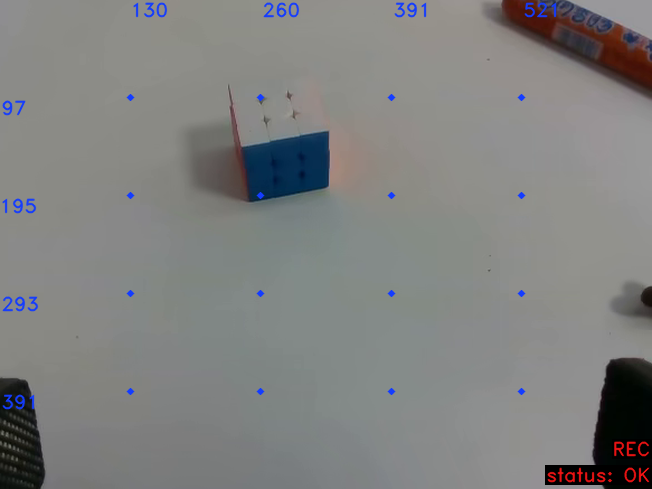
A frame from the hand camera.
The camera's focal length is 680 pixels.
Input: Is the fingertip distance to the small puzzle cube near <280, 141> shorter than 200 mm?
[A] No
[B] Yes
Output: [A] No
